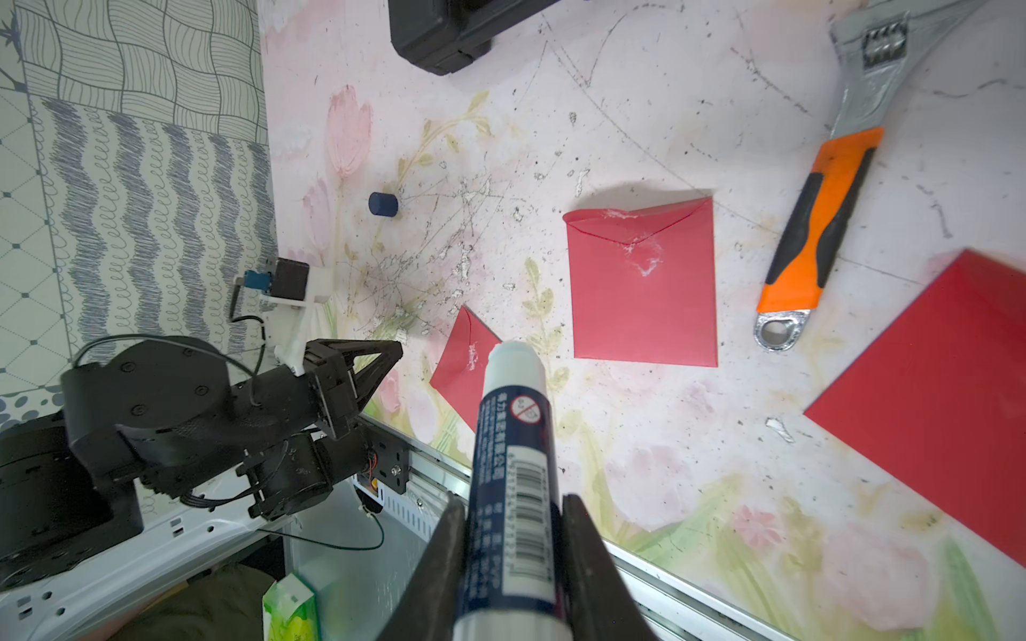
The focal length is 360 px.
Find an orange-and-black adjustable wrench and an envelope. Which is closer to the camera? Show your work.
Orange-and-black adjustable wrench: at (888, 34), depth ≈ 17.8 cm
Envelope: at (643, 270), depth ≈ 27.2 cm
Comparison: 17.8 < 27.2
Closer: orange-and-black adjustable wrench
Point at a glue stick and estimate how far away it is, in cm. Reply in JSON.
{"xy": [511, 606], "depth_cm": 6.4}
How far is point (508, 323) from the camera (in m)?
0.357
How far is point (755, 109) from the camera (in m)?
0.222
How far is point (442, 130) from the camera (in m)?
0.378
